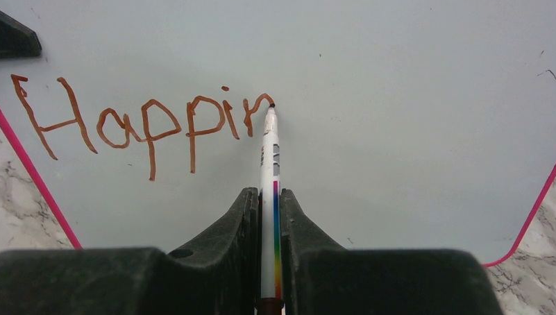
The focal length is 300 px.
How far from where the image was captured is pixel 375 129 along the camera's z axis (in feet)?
0.714

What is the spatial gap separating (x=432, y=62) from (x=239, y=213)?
0.166 m

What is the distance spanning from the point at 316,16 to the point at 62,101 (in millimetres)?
163

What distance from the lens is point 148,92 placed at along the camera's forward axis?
189 millimetres

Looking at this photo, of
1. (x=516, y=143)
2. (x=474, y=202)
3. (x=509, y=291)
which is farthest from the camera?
(x=509, y=291)

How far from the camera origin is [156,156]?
0.697 ft

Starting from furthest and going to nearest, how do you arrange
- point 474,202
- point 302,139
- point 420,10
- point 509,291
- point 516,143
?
point 509,291, point 474,202, point 516,143, point 302,139, point 420,10

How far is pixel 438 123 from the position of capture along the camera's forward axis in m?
0.220

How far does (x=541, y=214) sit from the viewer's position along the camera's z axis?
0.377 m

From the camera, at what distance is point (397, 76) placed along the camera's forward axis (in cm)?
19.8

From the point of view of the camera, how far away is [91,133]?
7.83 inches

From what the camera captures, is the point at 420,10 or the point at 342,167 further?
the point at 342,167

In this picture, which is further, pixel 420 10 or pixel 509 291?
pixel 509 291

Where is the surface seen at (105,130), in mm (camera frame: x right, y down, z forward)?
(-114, -18, 199)

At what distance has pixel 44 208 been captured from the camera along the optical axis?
1.161ft

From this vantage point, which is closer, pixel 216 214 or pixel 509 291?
pixel 216 214

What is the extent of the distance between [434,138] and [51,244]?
0.409 meters

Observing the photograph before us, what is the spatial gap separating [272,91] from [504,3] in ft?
0.502

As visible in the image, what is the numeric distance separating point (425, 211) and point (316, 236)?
21.8 cm

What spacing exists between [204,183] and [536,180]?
28.7cm

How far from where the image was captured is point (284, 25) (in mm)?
176

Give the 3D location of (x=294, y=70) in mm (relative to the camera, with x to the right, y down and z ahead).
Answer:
(11, -55, 191)

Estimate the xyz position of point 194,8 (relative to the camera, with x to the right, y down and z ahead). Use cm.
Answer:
(-4.6, -8.3, 16.7)
